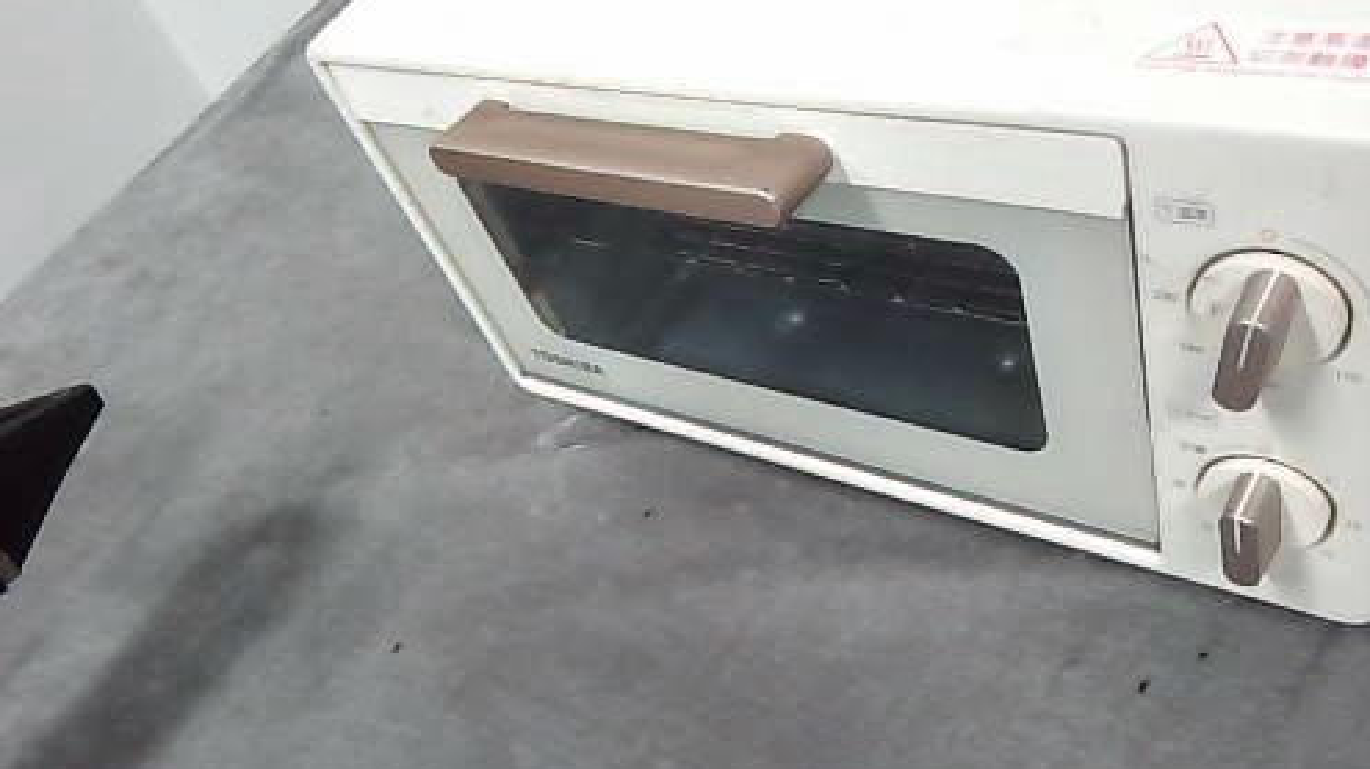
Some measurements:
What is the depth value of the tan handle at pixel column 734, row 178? 13.2 inches.
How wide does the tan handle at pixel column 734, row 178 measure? 0.9 inches.
